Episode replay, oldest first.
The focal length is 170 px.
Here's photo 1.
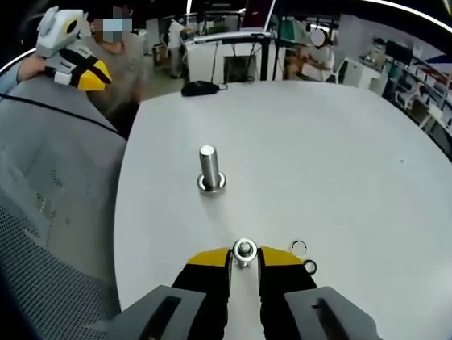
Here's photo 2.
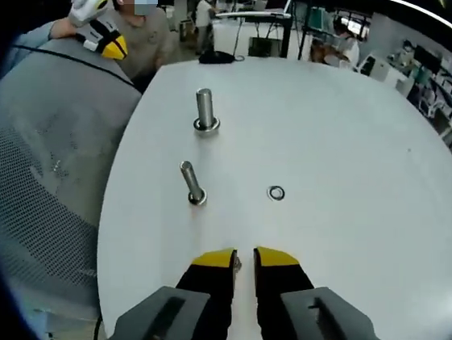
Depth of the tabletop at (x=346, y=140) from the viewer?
Approximately 9.3 in

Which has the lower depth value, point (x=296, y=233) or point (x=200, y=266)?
Point (x=200, y=266)

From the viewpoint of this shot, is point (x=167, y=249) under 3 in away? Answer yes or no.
No

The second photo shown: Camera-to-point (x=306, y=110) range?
Approximately 11.3 in

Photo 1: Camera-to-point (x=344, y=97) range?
Approximately 19.5 in

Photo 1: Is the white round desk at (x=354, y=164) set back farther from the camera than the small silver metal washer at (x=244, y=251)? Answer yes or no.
Yes

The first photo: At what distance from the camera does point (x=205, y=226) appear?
Approximately 7.5 in

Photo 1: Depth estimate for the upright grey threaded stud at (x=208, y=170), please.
Approximately 7.5 in

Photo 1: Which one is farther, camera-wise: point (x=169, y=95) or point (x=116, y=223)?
Point (x=169, y=95)

